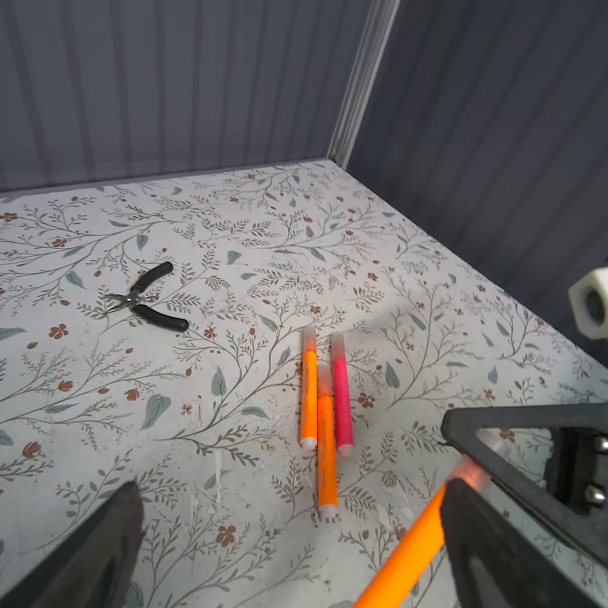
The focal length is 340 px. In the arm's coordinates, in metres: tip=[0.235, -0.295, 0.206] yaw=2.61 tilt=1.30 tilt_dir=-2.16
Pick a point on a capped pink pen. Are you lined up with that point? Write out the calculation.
Capped pink pen: pixel (341, 394)
Going straight down, the gripper lands: below the picture
Offset right in the picture ≈ 0.095 m
Offset up in the picture ≈ 0.162 m
Picture right, in the arm's axes = (cos(yaw), sin(yaw)) = (cos(2.61), sin(2.61)) = (-0.862, 0.507)
Picture up, in the arm's axes = (-sin(yaw), cos(yaw)) = (-0.507, -0.862)
Move = offset right × picture right + offset up × picture up = 0.095 × (-0.862, 0.507) + 0.162 × (-0.507, -0.862) = (-0.164, -0.091) m
Target = tip + move = (0.235, -0.295) + (-0.164, -0.091) = (0.071, -0.386) m
Distance to move = √((-0.164)² + (-0.091)²) = 0.188 m
Lined up (within 0.02 m)? 0.188 ≥ 0.02, so no
